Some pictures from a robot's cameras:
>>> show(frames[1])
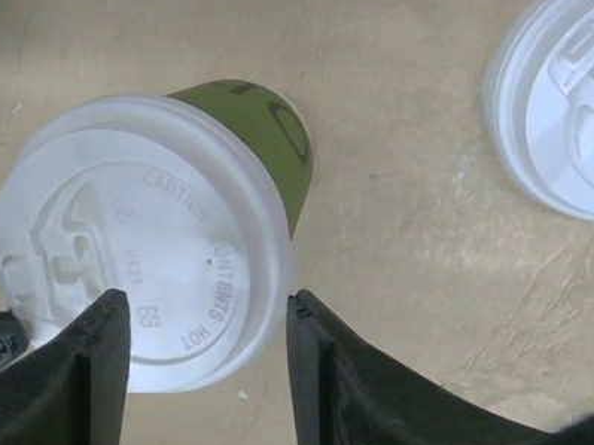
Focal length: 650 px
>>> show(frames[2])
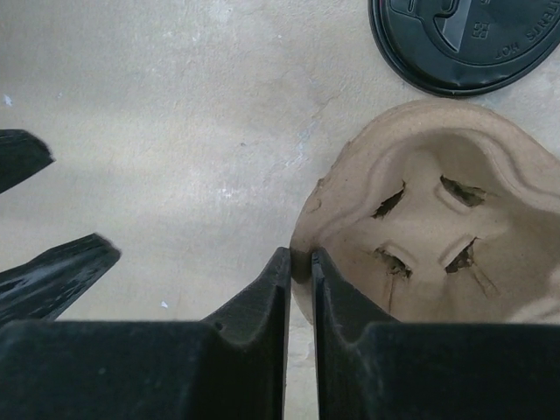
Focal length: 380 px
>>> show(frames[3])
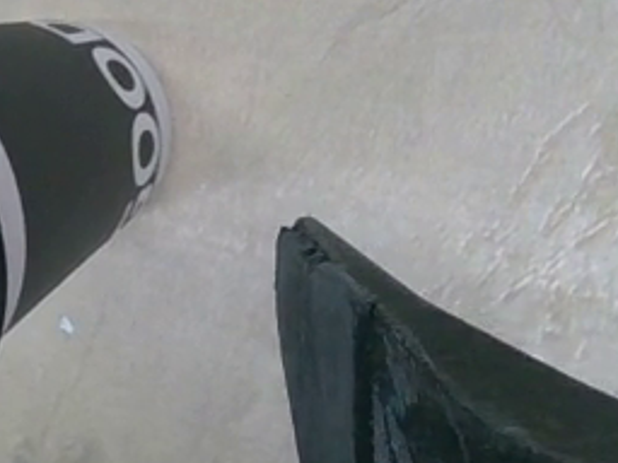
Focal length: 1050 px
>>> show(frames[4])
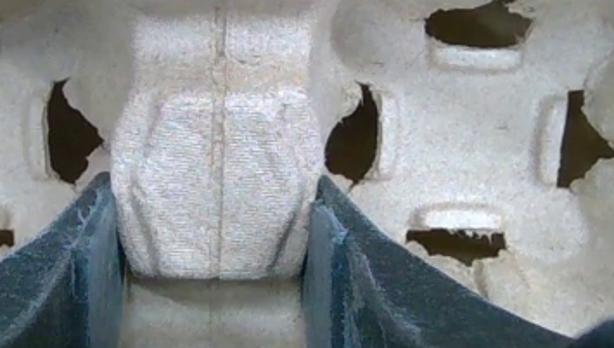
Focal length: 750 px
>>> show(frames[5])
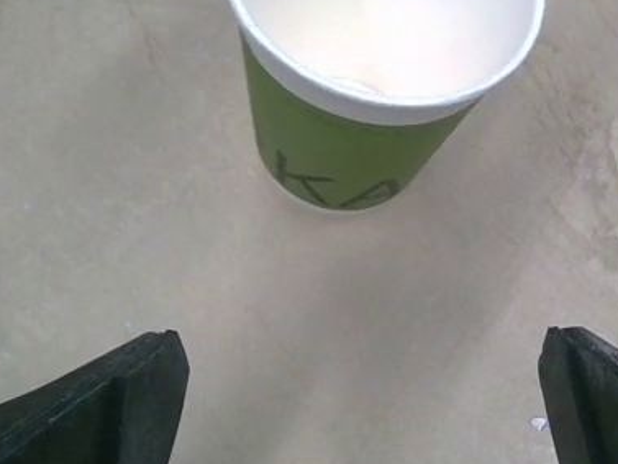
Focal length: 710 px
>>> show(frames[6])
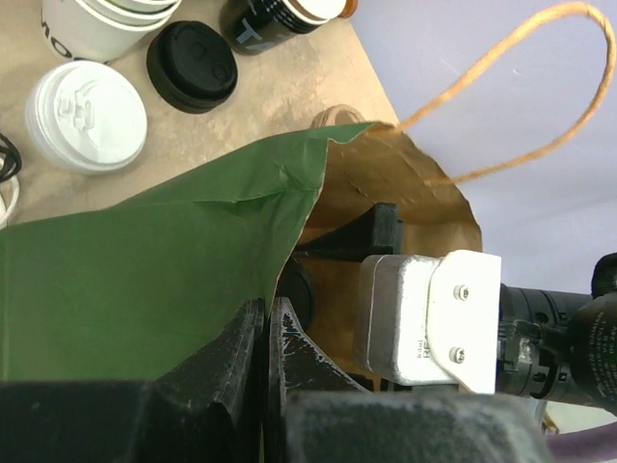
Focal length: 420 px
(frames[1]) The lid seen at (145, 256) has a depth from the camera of 17.3 cm.
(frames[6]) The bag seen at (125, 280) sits 17.8 cm from the camera.
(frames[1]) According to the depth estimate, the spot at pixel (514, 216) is 27.0 cm from the camera.
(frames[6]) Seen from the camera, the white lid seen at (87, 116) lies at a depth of 31.9 cm.
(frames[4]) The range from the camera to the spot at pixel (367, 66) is 15.2 cm.
